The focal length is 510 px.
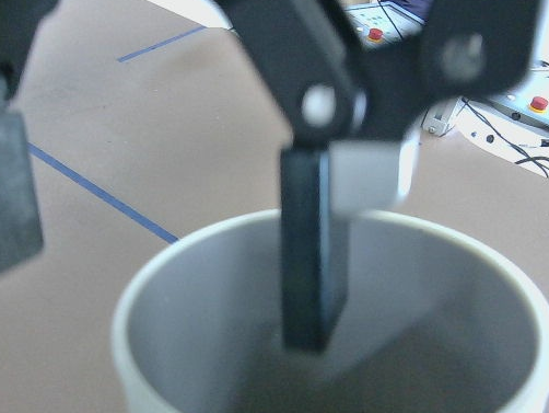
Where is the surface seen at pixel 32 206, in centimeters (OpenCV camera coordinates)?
(-5.0, 0.0, 10.5)

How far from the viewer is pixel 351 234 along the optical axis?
5.19 inches

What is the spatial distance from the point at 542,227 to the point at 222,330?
1.794 feet

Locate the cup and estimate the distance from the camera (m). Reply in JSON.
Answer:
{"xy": [359, 403], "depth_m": 0.141}

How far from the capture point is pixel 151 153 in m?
0.562

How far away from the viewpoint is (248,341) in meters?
0.136

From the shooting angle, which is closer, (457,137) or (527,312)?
(527,312)

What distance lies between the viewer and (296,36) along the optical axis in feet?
0.254

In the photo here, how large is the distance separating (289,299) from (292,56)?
51 millimetres

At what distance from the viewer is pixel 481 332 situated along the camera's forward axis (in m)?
0.115

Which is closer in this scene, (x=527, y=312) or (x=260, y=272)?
(x=527, y=312)

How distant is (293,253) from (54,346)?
1.103 ft

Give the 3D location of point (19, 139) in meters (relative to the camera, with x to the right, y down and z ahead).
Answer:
(-0.051, -0.013, 0.101)

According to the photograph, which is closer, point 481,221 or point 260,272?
point 260,272

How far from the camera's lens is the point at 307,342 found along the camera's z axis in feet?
0.346

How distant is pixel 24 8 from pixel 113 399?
320 millimetres

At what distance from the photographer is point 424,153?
2.136 feet

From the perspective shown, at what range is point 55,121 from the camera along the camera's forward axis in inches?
22.77
